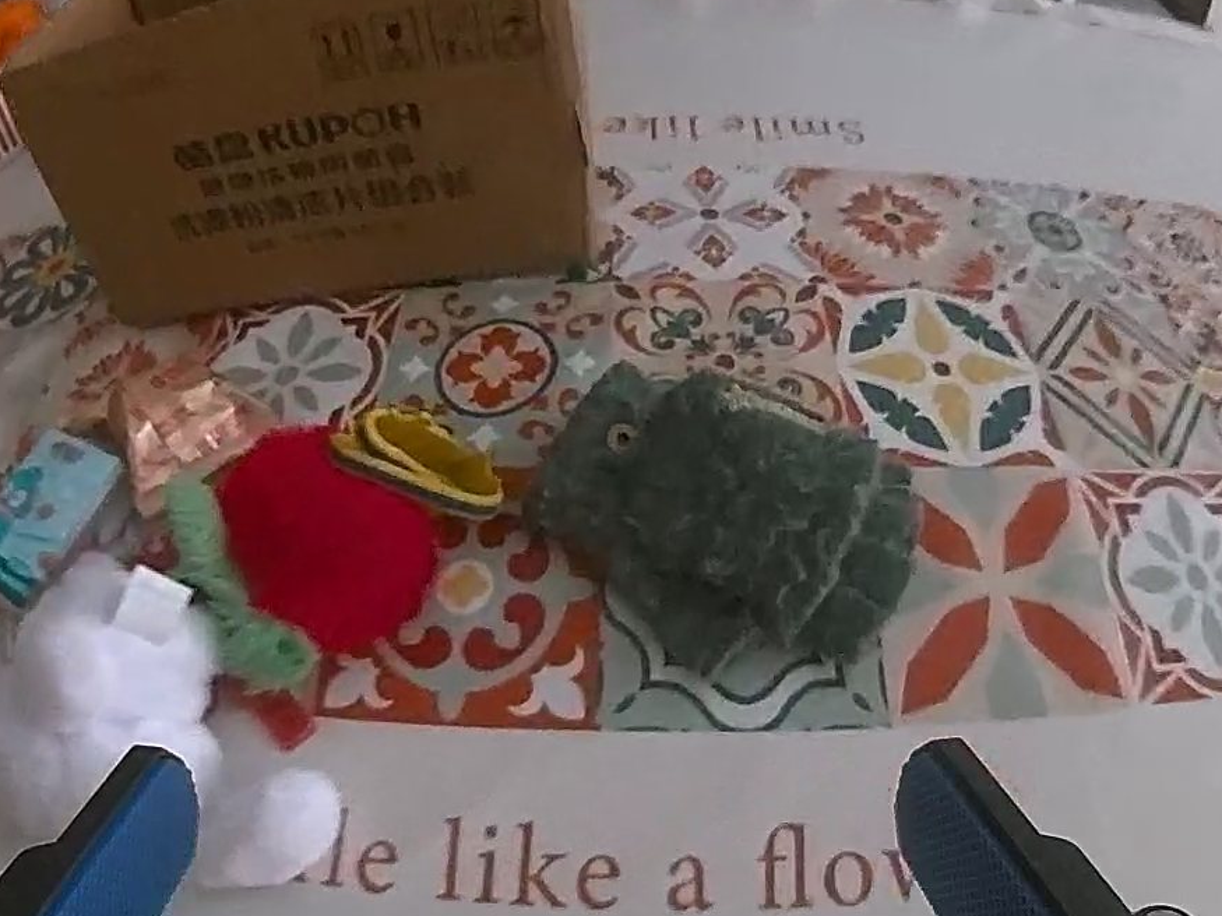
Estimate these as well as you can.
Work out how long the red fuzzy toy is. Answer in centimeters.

The estimate for the length of the red fuzzy toy is 7.6 centimetres.

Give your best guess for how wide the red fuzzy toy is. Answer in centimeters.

A gripper closing on the red fuzzy toy needs an opening of about 5.3 centimetres.

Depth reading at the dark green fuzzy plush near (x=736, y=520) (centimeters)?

The dark green fuzzy plush near (x=736, y=520) appears at a camera distance of 26.3 centimetres.

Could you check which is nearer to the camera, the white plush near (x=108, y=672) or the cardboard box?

The nearer to the camera, of the white plush near (x=108, y=672) and the cardboard box, is the white plush.

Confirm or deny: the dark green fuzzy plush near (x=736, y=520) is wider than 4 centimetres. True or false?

True

